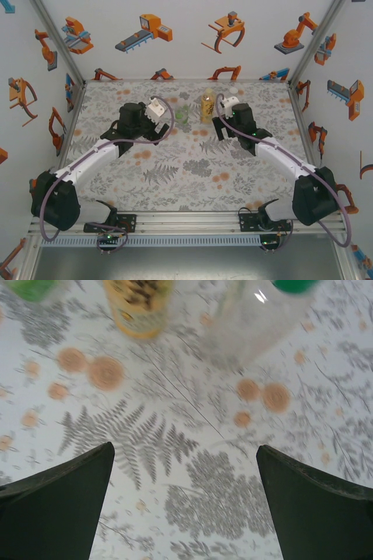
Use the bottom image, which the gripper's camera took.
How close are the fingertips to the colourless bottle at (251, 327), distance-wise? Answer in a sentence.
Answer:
The colourless bottle at (251, 327) sits 225 millimeters from the gripper's fingertips.
